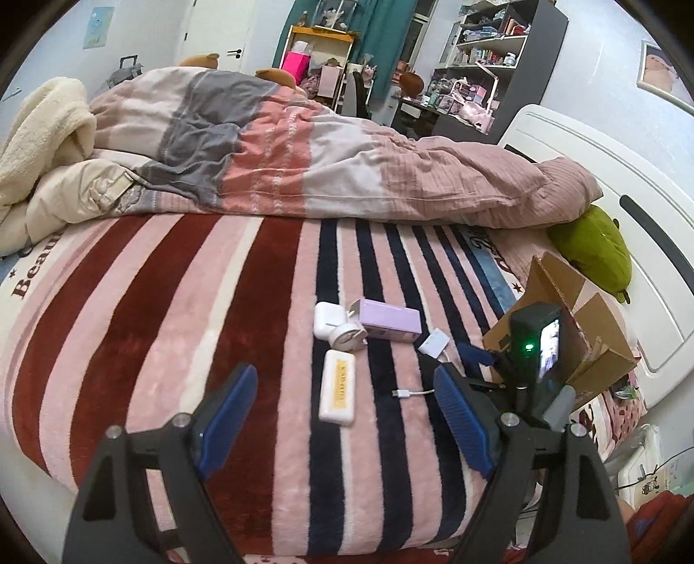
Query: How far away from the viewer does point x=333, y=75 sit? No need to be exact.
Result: 182 cm
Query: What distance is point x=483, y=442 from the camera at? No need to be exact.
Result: 7 cm
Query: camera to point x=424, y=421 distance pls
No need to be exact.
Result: 27 cm
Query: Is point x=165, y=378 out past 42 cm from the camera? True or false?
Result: false
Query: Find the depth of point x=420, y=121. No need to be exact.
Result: 144 cm
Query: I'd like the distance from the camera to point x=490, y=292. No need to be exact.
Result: 50 cm
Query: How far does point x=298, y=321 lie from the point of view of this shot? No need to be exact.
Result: 32 cm
